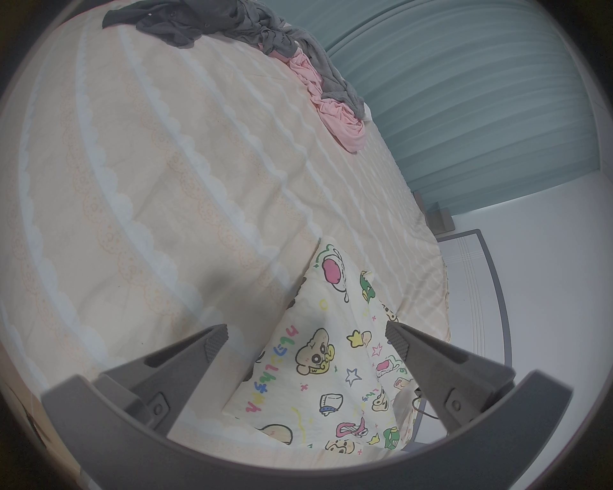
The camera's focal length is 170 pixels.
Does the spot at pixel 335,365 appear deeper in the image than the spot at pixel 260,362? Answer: Yep.
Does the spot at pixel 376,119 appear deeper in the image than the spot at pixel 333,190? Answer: Yep.
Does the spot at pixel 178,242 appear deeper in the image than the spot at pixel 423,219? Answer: Nope.
